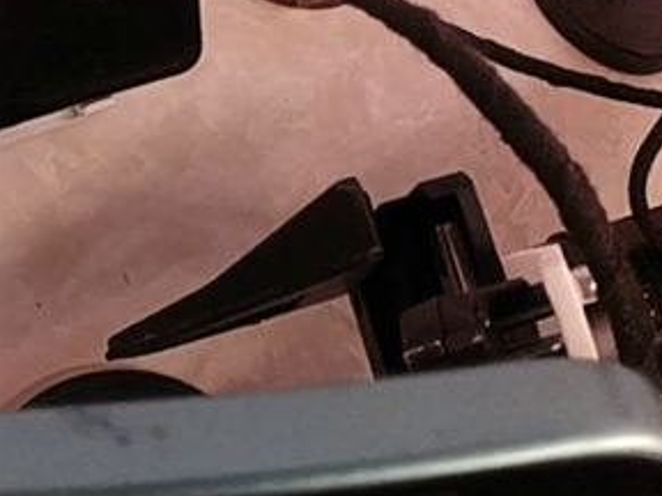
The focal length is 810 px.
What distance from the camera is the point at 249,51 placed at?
38.4 cm

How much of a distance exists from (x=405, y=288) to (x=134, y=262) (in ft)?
0.485

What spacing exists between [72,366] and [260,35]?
0.615 feet

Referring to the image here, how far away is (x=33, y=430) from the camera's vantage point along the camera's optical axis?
0.152 ft

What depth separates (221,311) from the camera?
20.6cm

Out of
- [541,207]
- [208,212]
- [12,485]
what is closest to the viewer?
[12,485]

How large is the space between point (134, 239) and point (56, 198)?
38mm

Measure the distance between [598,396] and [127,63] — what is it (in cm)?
30.6

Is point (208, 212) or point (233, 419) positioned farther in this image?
point (208, 212)

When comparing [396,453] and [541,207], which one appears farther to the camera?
[541,207]

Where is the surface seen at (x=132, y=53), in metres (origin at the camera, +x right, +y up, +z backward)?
(-0.081, 0.081, -0.323)

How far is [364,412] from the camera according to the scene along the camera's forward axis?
0.048m

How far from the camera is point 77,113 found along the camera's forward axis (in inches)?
13.50

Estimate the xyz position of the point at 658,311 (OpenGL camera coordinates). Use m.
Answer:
(0.089, -0.017, -0.209)

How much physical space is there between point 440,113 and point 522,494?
14.30 inches

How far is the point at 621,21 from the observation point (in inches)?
17.80

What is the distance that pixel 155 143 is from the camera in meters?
0.349

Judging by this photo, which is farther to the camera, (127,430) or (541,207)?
(541,207)

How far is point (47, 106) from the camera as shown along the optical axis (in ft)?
1.032

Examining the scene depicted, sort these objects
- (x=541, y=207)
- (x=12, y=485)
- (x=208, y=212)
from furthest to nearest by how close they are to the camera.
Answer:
(x=541, y=207) → (x=208, y=212) → (x=12, y=485)

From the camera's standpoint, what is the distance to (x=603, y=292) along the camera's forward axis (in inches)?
8.05

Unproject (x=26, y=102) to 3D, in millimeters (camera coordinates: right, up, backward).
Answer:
(-122, 60, -308)
